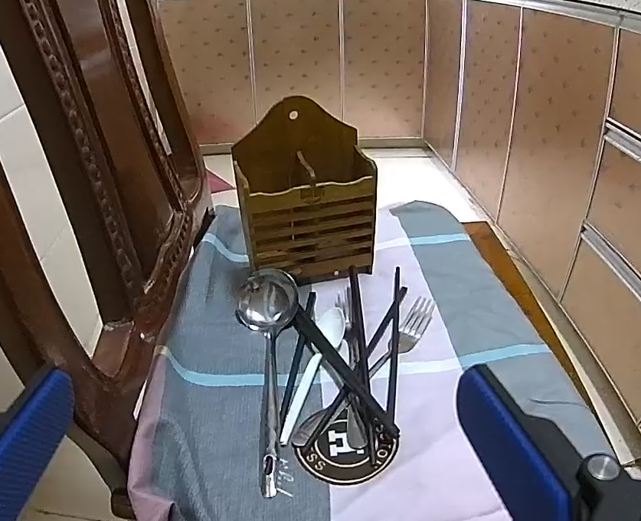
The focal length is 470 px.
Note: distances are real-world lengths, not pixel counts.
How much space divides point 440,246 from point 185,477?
0.40 metres

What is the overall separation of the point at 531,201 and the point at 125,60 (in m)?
1.09

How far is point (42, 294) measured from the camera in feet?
0.72

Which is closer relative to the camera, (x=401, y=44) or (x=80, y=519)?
(x=80, y=519)

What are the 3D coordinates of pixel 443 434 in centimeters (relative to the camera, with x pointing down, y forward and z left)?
(13.7, 34.8, -9.9)

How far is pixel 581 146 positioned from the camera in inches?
35.81

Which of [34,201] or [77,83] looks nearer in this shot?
[77,83]

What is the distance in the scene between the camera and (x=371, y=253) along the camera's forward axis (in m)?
0.53

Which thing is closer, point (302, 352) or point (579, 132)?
point (302, 352)

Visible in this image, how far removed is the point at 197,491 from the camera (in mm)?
299

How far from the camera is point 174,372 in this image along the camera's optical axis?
0.39m

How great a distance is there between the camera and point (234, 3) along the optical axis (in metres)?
1.65

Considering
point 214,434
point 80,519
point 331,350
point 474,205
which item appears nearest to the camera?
point 214,434

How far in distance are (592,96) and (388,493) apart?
0.90 meters

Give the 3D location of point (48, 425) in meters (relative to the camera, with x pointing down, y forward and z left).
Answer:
(0.039, 0.089, 0.060)

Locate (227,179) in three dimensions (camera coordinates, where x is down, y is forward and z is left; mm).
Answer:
(-312, 1778, 356)

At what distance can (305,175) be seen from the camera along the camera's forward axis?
0.48 m

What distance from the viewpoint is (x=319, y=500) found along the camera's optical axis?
307 mm

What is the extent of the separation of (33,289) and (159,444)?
15.1cm

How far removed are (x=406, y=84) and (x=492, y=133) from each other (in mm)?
673

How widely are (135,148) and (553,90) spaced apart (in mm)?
985

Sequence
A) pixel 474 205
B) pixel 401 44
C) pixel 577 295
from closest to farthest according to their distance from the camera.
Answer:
pixel 577 295, pixel 474 205, pixel 401 44

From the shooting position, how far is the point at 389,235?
599 mm
